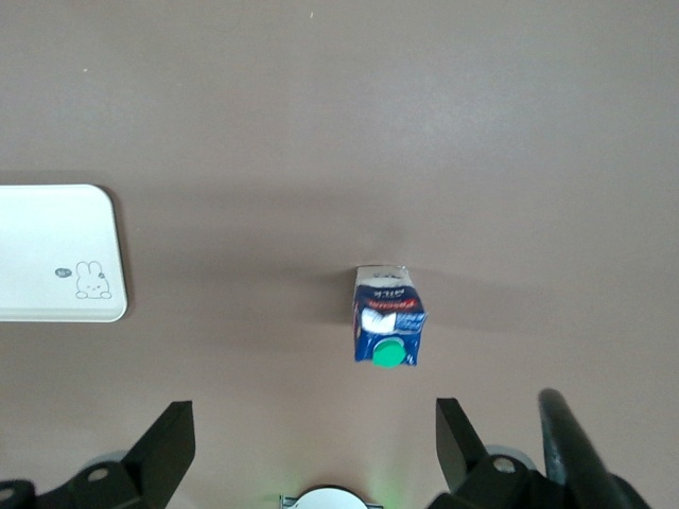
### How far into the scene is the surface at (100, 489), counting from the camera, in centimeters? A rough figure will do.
10 cm

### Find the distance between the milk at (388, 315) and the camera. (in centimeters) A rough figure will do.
43 cm

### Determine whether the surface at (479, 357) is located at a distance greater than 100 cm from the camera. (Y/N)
N

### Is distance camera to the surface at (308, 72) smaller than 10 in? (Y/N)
N

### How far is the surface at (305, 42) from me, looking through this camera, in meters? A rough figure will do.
0.55 m

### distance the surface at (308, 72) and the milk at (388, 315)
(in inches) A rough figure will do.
14 in

